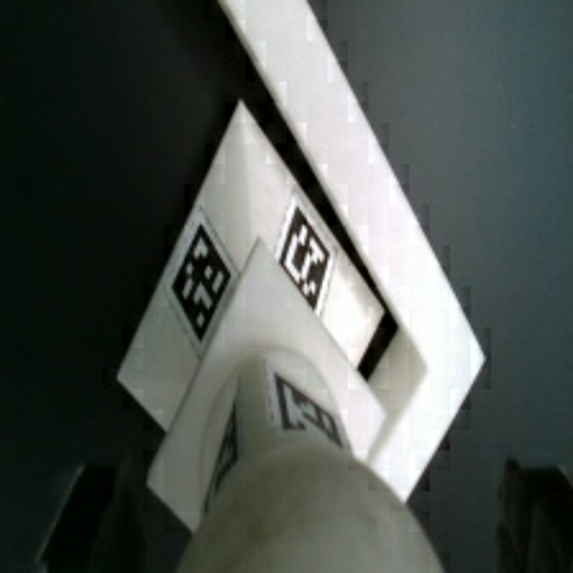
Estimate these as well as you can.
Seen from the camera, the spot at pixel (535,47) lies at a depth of 19.3 cm.
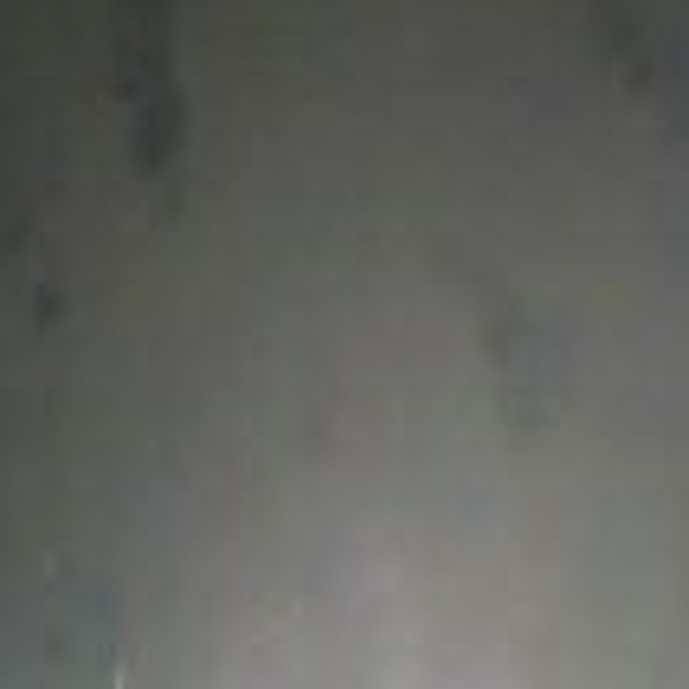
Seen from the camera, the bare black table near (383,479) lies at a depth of 15.0 cm.
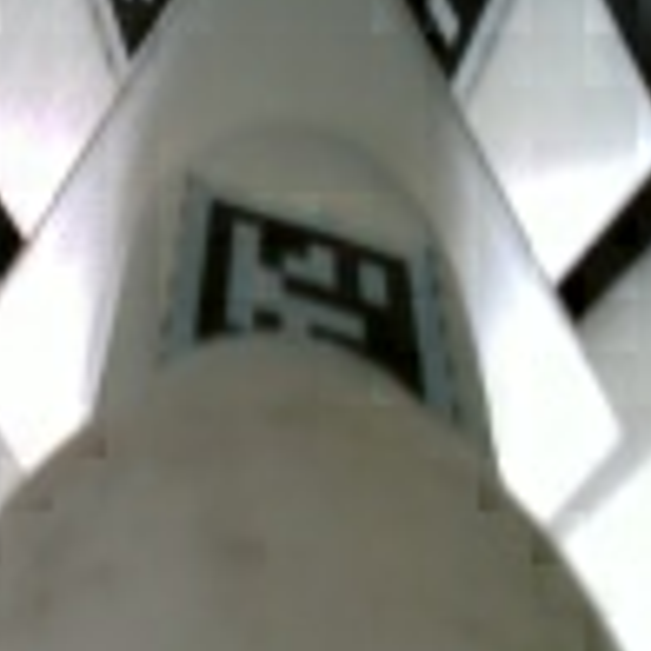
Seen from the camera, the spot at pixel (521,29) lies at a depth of 16.6 cm.
